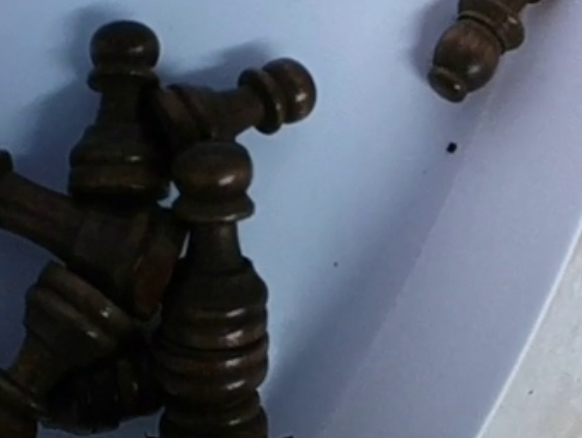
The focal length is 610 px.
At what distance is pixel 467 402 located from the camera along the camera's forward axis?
0.305ft

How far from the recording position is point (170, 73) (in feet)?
0.321

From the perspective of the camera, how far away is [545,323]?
14.2 cm

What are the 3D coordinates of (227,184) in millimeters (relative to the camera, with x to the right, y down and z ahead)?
(-9, -5, 81)

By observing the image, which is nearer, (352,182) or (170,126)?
(170,126)

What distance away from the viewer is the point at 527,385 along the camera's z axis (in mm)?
143

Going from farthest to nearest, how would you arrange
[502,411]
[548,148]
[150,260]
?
1. [502,411]
2. [548,148]
3. [150,260]

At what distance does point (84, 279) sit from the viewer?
0.081m

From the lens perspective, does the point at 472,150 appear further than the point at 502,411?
No

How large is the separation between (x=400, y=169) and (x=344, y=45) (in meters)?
0.026

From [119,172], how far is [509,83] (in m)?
0.082

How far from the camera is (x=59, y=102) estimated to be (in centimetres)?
9.2

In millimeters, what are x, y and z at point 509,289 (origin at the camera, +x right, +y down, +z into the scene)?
(37, 12, 98)

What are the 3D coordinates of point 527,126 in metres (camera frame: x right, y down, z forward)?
(0.046, -0.017, 0.110)

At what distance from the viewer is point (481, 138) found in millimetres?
120

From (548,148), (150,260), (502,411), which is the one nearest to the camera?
(150,260)

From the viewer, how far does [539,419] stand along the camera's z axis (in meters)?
0.147

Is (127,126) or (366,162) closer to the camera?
(127,126)

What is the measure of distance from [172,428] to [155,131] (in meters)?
0.044

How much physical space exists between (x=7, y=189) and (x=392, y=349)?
2.95 inches

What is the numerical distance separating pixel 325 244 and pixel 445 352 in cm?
3.0

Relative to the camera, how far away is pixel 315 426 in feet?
0.385
